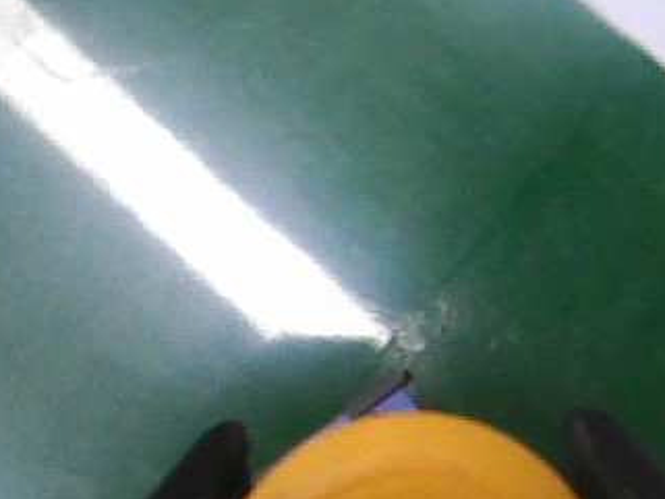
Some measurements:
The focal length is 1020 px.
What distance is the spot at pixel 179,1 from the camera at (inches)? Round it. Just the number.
7
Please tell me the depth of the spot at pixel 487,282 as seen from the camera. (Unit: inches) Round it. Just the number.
7
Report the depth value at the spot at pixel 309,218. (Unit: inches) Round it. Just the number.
7
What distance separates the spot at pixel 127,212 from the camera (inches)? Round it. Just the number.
7
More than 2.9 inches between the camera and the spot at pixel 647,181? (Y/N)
Y
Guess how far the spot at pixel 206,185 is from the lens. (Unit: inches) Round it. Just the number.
7
